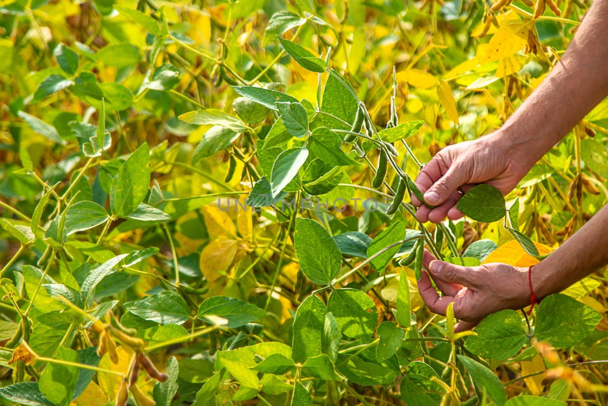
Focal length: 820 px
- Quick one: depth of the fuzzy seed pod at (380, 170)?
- about 98.6 cm
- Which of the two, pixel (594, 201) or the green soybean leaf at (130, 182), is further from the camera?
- pixel (594, 201)
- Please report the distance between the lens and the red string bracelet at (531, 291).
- about 101.4 cm
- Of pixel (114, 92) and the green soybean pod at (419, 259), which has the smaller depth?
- the green soybean pod at (419, 259)
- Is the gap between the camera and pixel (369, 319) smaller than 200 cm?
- yes
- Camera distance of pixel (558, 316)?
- about 99.4 cm
